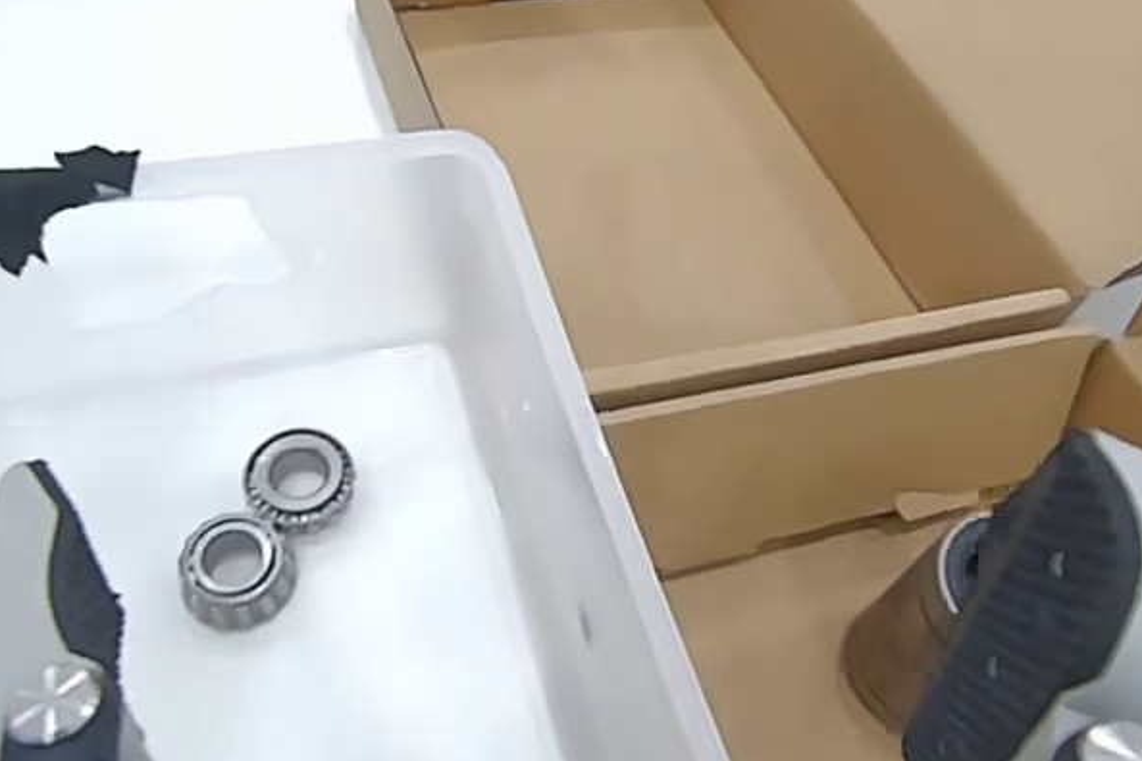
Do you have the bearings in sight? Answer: Yes
